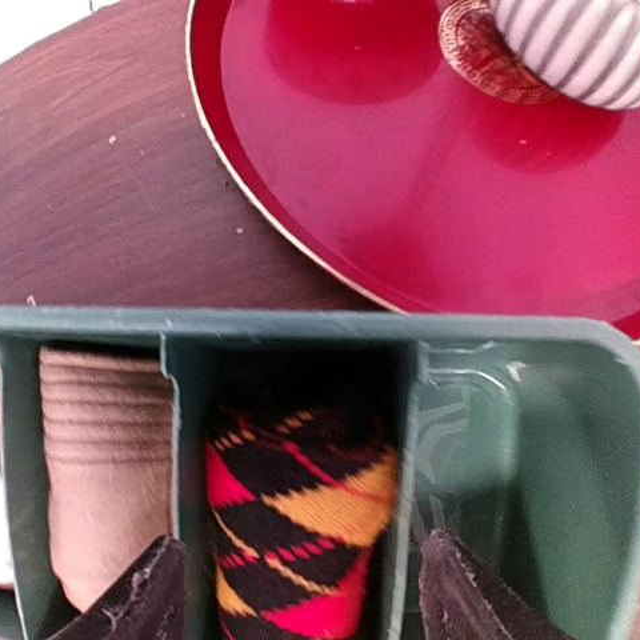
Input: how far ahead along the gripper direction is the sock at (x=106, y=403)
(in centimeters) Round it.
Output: Close to 4 cm.
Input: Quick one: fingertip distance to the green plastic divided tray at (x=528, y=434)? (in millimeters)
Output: approx 108 mm
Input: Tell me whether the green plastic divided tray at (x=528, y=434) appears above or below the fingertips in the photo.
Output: In the photo, the green plastic divided tray at (x=528, y=434) is above the fingertips.
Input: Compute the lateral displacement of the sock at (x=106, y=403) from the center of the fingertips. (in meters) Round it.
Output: For the sock at (x=106, y=403): 0.06 m to the left.
